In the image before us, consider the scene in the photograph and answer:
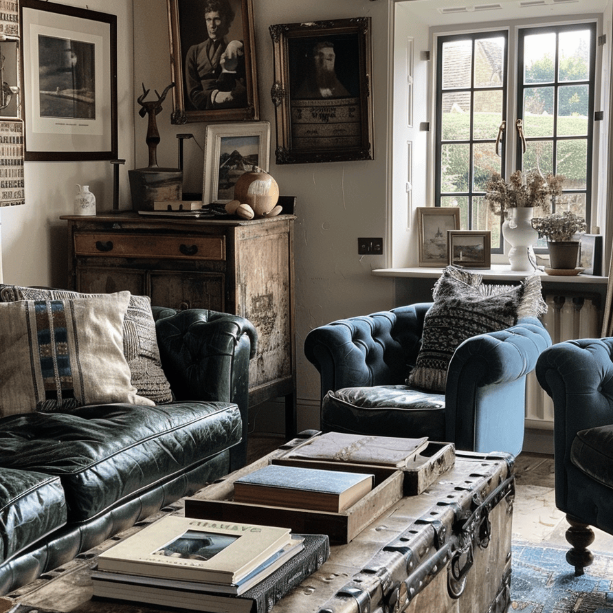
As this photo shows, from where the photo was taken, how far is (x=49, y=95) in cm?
435

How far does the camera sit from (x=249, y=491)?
1.89 metres

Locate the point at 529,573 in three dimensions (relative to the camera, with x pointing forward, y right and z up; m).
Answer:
(2.85, 0.72, -0.86)

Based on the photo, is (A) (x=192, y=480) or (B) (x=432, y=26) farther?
(B) (x=432, y=26)

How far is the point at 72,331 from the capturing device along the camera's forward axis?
3.01 m

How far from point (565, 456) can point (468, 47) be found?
2.64 metres

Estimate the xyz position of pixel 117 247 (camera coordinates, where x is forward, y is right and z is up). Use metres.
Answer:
(4.26, -0.90, 0.28)

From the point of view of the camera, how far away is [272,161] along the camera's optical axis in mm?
4652

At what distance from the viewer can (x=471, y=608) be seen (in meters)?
2.10

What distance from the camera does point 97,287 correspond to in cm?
431

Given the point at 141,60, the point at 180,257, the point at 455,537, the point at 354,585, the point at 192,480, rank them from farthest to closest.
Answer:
1. the point at 141,60
2. the point at 180,257
3. the point at 192,480
4. the point at 455,537
5. the point at 354,585

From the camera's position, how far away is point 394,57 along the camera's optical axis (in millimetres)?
4391

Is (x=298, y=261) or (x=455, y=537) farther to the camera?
(x=298, y=261)

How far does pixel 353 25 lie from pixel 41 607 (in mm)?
3533

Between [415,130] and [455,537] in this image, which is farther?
[415,130]

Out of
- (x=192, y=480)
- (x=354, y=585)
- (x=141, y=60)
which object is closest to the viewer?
(x=354, y=585)

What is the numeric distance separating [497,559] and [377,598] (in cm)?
82

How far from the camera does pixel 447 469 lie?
2.24 metres

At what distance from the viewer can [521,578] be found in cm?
280

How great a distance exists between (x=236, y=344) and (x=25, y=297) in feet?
2.53

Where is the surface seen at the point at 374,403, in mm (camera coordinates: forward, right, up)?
(3245, 249, -352)

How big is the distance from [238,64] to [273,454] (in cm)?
287

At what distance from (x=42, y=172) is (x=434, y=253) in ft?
6.57
